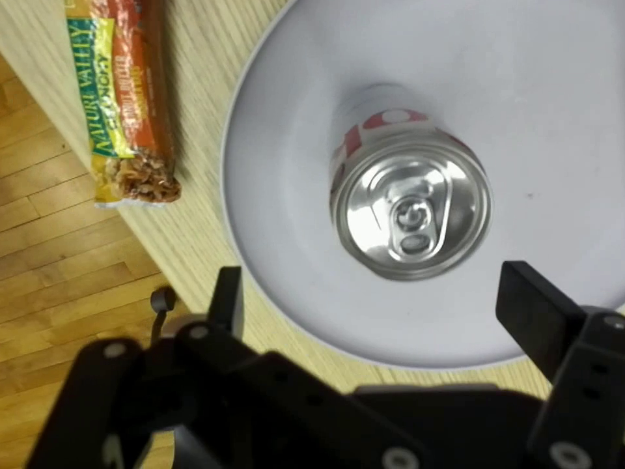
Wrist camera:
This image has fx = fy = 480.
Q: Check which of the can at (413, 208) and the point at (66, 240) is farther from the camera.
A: My answer is the point at (66, 240).
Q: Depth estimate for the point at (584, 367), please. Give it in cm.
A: 9.9 cm.
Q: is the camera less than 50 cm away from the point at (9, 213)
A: no
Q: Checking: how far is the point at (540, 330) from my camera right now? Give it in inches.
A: Looks like 5.6 in.
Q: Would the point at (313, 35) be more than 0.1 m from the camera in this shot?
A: yes
